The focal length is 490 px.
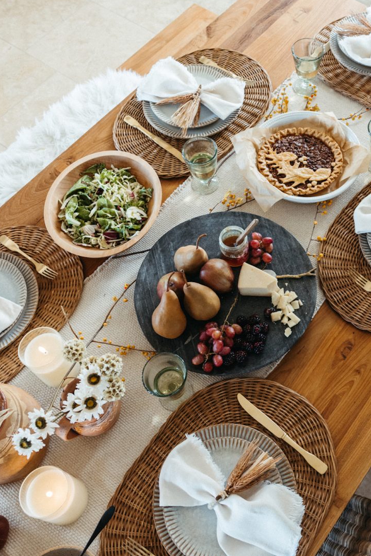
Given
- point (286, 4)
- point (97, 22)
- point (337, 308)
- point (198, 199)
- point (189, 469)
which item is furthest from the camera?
point (97, 22)

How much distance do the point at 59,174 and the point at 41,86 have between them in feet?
6.09

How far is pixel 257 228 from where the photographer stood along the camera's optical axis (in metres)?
1.27

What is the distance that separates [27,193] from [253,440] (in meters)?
1.02

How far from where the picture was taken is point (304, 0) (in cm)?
177

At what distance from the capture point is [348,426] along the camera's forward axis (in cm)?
106

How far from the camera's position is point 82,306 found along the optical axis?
4.25ft

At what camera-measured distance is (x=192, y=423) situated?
3.56 ft

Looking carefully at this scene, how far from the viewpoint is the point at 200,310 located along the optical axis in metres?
1.12

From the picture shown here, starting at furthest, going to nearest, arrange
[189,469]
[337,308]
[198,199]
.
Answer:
1. [198,199]
2. [337,308]
3. [189,469]

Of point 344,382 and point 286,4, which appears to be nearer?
point 344,382

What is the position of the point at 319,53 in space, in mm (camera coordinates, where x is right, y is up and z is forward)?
(409, 686, 1479)

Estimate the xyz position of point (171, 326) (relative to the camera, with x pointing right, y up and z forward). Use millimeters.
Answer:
(-32, -111, 1108)

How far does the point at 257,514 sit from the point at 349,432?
0.29 metres

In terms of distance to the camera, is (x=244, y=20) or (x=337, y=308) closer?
(x=337, y=308)

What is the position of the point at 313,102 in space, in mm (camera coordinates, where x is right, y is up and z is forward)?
(407, 556, 1531)

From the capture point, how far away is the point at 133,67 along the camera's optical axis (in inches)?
69.6

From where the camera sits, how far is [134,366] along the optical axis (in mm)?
1190

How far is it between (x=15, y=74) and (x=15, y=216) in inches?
82.5

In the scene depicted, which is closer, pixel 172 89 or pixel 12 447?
pixel 12 447

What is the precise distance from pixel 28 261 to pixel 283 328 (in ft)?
2.39

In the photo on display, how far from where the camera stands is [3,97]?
120 inches

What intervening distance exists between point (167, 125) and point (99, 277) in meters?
0.54
